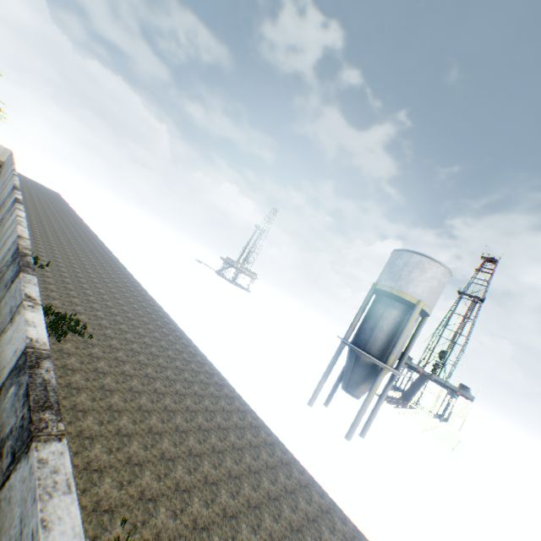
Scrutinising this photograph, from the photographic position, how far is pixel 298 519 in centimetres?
823

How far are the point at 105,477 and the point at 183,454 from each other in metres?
2.41

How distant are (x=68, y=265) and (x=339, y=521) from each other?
21230mm

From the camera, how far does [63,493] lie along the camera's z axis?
1749 millimetres

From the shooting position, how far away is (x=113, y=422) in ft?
25.8

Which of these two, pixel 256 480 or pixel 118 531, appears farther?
pixel 256 480

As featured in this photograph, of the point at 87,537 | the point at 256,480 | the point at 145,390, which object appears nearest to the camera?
the point at 87,537

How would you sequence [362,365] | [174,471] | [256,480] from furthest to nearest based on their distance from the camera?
[362,365], [256,480], [174,471]

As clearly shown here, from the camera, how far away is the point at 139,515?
5.84 metres

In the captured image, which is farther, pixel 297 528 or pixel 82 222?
pixel 82 222

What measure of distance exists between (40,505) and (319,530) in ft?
32.1

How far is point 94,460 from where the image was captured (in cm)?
645

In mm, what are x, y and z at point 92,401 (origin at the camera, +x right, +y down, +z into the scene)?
(-5386, 3953, 8188)

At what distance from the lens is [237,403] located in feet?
43.2

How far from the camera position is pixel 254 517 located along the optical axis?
7.39 metres

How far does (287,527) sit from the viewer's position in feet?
25.3

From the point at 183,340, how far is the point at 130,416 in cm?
895

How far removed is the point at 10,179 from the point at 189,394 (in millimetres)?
18722

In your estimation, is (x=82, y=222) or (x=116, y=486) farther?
(x=82, y=222)

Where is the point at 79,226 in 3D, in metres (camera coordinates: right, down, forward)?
(-26.36, -6.14, 37.41)

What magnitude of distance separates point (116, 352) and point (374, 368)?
15.1 m

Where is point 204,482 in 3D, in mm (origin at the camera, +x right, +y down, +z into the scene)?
(-1866, 5954, 7605)

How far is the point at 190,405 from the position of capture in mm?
10844
